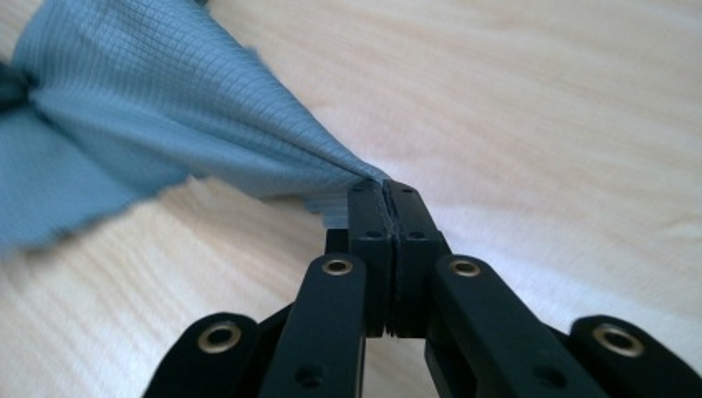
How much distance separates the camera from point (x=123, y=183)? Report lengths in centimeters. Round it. That's 15 cm.
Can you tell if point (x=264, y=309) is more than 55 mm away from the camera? yep
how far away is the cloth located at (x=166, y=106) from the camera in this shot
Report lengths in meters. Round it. Looks like 0.15 m.
